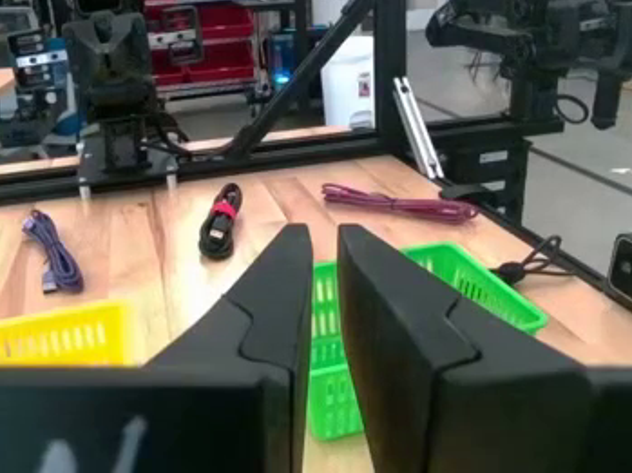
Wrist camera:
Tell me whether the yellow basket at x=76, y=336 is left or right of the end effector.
Left for the yellow basket at x=76, y=336.
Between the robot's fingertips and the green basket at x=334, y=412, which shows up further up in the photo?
In the photo, the robot's fingertips appear further up.
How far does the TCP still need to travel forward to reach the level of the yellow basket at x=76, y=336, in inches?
The yellow basket at x=76, y=336 is 8 inches ahead.
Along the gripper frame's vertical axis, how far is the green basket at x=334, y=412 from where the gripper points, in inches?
The up/down offset of the green basket at x=334, y=412 from the tool axis, in the tool frame, is 8 inches down.
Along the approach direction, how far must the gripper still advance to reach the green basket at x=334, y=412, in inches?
6 inches forward.
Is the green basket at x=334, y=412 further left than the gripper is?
No
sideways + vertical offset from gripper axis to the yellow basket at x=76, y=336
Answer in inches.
The gripper should go 5 inches left and 7 inches down.
